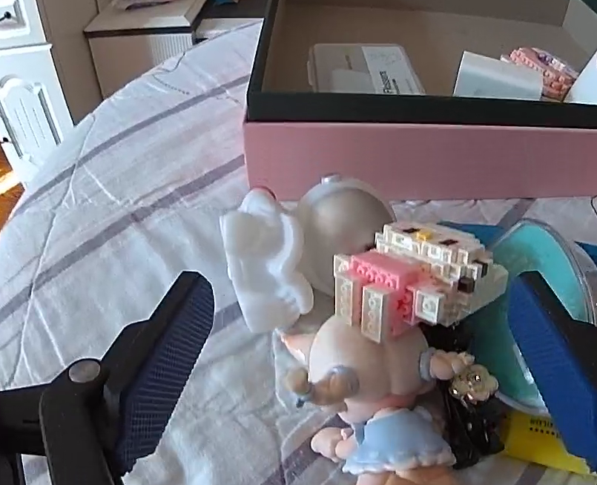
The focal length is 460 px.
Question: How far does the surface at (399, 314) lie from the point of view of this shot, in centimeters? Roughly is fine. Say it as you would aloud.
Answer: Thirteen centimetres

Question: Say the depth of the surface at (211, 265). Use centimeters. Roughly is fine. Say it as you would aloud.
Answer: Nineteen centimetres

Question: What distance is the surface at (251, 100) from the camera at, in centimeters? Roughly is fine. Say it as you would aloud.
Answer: Eighteen centimetres

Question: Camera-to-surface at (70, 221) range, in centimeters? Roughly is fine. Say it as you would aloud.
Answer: Twenty-one centimetres

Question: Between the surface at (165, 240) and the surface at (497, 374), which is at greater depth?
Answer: The surface at (165, 240)

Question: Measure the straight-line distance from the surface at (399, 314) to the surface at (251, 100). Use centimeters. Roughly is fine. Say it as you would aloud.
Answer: Eleven centimetres

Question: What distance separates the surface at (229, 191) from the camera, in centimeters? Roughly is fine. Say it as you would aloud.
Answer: Twenty-two centimetres

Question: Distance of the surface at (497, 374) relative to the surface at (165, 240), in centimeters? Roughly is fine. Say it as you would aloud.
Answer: Fifteen centimetres

